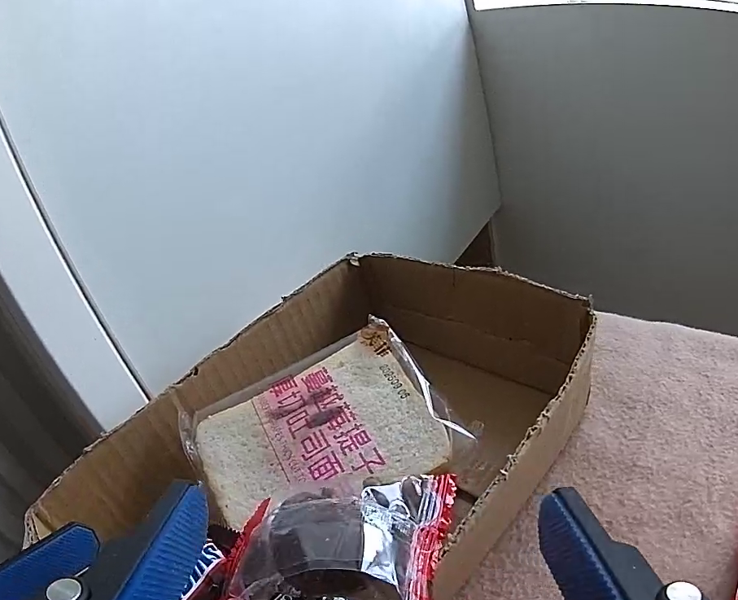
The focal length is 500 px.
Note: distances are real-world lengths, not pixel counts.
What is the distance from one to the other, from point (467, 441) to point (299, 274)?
0.259 meters

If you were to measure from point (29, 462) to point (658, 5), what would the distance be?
841 mm

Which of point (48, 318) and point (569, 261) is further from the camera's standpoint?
point (569, 261)

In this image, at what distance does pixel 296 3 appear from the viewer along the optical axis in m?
0.371

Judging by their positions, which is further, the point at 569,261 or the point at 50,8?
the point at 569,261

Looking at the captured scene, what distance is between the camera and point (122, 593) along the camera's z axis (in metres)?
0.067

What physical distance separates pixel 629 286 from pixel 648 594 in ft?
2.453

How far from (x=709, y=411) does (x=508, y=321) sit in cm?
12.4

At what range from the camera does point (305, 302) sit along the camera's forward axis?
0.298m

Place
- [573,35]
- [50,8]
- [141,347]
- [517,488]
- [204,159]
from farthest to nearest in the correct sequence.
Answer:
[573,35] → [204,159] → [141,347] → [50,8] → [517,488]

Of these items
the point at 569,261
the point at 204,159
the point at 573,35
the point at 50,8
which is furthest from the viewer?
the point at 569,261

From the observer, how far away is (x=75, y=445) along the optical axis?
1.224 feet

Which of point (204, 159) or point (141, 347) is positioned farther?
point (204, 159)

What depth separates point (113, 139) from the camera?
0.870 ft

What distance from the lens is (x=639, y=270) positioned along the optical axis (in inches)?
27.15

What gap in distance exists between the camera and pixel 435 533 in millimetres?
140

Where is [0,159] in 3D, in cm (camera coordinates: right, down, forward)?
(-19.1, -8.0, 20.2)

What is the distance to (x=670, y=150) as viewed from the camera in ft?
1.873

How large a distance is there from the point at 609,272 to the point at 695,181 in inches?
8.21

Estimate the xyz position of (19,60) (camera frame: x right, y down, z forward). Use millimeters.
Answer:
(-190, -139, 203)

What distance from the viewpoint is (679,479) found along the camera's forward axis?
0.627 ft

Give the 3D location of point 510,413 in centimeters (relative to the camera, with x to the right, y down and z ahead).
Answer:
(7.5, 5.9, 25.2)

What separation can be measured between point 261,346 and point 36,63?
216mm
